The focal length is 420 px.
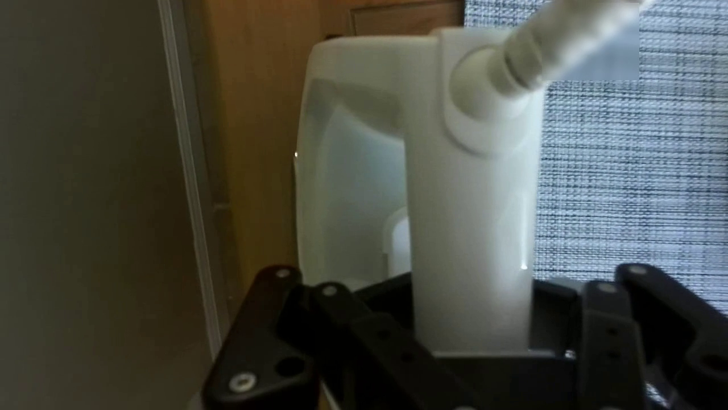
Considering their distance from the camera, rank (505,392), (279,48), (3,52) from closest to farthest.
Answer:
(505,392)
(279,48)
(3,52)

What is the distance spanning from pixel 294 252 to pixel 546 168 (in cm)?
15.5

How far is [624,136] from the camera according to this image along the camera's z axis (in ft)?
0.803

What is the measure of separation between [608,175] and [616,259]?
0.051m

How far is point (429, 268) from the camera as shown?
11.8 cm

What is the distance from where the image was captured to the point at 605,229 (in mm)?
249

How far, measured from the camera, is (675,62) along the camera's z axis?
0.795ft

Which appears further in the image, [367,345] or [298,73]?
[298,73]

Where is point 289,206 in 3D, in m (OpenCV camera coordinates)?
(-0.044, -0.001, 0.237)

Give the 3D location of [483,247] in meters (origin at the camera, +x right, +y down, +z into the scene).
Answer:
(0.032, 0.011, 0.114)

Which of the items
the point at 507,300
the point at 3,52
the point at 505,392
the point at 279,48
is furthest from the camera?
the point at 3,52

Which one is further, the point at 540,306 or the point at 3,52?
the point at 3,52

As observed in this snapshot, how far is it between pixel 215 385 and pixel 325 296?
1.53 inches

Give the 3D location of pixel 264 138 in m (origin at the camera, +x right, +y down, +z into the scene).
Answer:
(-0.058, -0.039, 0.233)

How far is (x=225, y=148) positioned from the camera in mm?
233

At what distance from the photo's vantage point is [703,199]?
24.9cm

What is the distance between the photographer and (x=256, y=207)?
0.237m

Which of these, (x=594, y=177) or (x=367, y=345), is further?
(x=594, y=177)

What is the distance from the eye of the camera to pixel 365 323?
9.7cm

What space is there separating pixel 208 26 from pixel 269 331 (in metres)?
0.190

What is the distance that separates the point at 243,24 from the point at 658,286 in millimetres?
223

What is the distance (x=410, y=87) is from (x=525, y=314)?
0.073 metres

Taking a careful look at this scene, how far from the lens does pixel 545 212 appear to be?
247 mm
